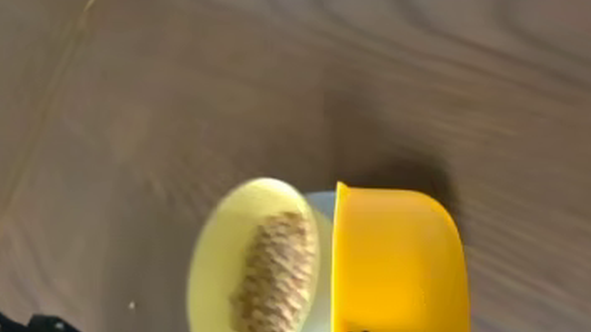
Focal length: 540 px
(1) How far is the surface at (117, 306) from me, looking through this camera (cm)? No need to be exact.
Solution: 59 cm
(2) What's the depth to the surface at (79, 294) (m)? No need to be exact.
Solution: 0.67 m
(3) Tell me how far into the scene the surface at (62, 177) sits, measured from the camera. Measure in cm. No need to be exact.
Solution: 83 cm
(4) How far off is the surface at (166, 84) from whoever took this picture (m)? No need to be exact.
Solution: 0.68 m
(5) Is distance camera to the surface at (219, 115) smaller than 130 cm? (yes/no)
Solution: yes
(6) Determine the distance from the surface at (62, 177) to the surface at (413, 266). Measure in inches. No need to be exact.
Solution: 32 in
